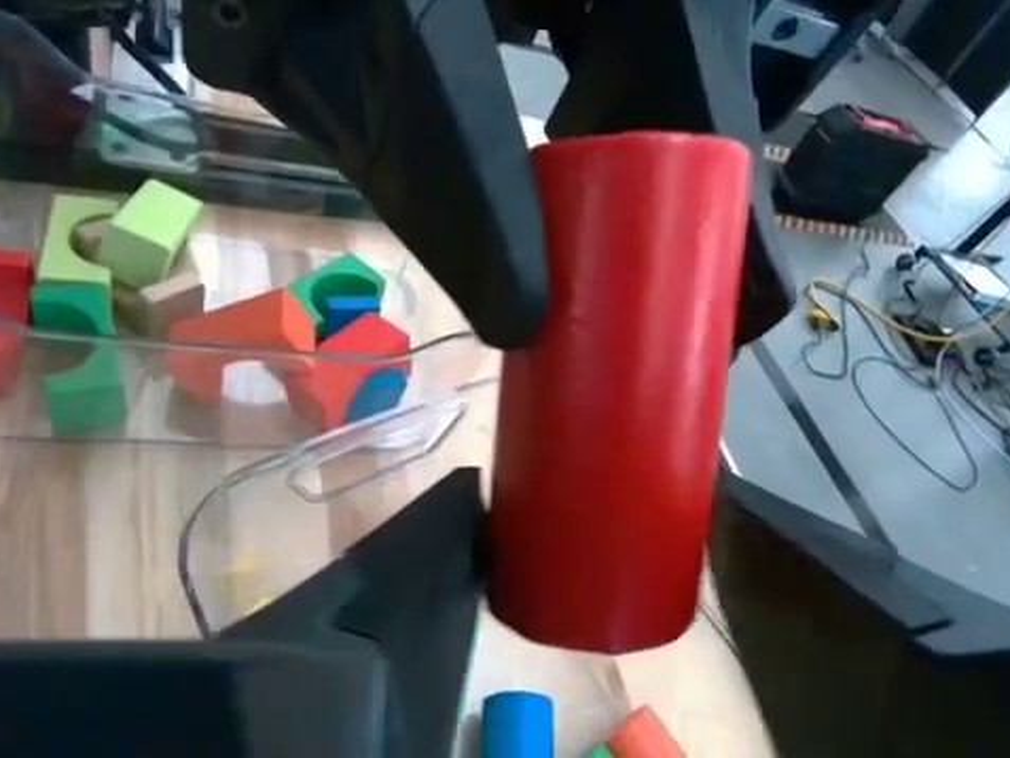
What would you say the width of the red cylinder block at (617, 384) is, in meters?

0.026 meters

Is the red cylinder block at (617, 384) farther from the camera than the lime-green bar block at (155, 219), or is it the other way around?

The lime-green bar block

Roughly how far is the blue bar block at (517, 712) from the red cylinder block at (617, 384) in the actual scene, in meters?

0.237 meters

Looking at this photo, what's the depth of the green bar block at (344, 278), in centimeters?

38.8 centimeters

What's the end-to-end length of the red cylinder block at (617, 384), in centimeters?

5.9 centimeters

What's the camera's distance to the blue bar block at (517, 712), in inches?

10.7 inches

